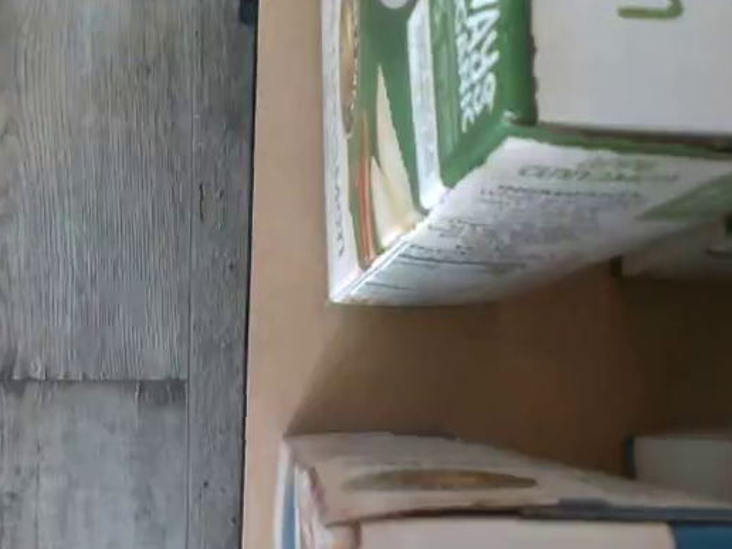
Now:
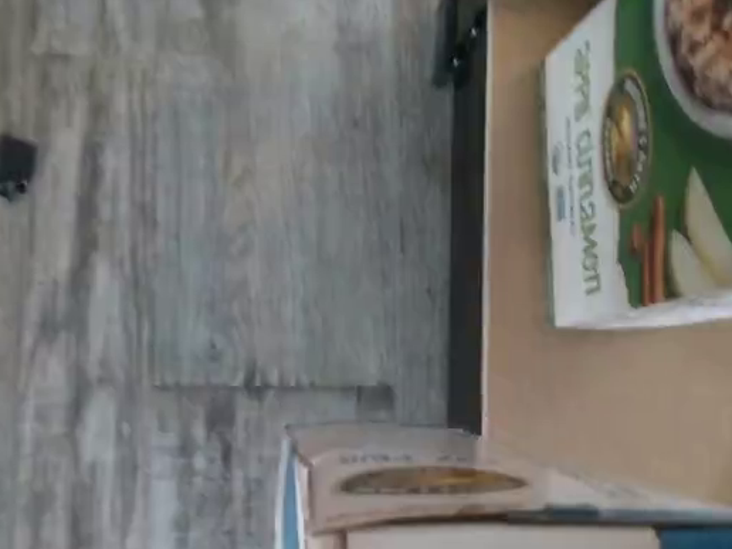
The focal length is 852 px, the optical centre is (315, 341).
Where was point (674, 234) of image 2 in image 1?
[371, 162]
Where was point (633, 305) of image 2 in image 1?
[360, 265]
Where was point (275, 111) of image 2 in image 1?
[49, 52]
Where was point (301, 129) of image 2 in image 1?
[80, 74]
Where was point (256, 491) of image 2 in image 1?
[10, 507]
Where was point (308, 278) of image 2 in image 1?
[84, 251]
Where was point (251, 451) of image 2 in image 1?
[6, 459]
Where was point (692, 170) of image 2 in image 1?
[379, 70]
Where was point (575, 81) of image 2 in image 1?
out of view
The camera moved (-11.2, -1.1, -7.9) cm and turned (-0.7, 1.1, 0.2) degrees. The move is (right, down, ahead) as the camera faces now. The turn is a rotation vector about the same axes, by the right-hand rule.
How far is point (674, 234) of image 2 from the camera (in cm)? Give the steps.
Match in image 1: (371, 162)
Lens distortion: small
Corrected for the turn = (371, 162) rotated by (0.7, -1.1, -0.2) degrees = (354, 151)
Shift in x = 354 - 674 = -320 px
Pixels from centre = 354 - 315 = 39 px
Depth = (focal length * move right - pixels from centre * move ahead) / shift = (852 * (-11.2) - 39 * (-7.9)) / (-320) = (-9542.4 - (-308.1)) / (-320) = -9234.3 / (-320) = 28.9 cm
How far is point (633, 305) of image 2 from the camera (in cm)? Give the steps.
Match in image 1: (360, 265)
Lens distortion: small
Corrected for the turn = (360, 265) rotated by (0.7, -1.1, -0.2) degrees = (343, 254)
Shift in x = 343 - 633 = -290 px
Pixels from centre = 343 - 315 = 28 px
Depth = (focal length * move right - pixels from centre * move ahead) / shift = (852 * (-11.2) - 28 * (-7.9)) / (-290) = (-9542.4 - (-221.2)) / (-290) = -9321.2 / (-290) = 32.1 cm
